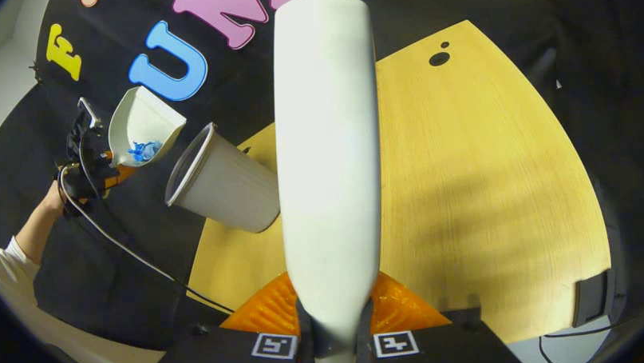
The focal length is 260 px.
| the yellow wooden worktop at pixel (493, 171) depth (centimetres) | 32 |
| the white-backed small broom at pixel (326, 155) z-depth (centimetres) | 8 |
| proximity winner the point at (468, 153) vs the point at (294, 138) | point at (294, 138) |
| the white-backed small broom at pixel (326, 155)–the yellow wooden worktop at pixel (493, 171) distance (centimetres) | 34 |
| Distance (the point at (315, 5), the point at (537, 138)) (centimetres) | 39 |
| nearest pick (the point at (436, 78), the point at (166, 81)) | point at (436, 78) |
| real distance the point at (436, 78) to the point at (294, 138) (centimetres) | 53 |
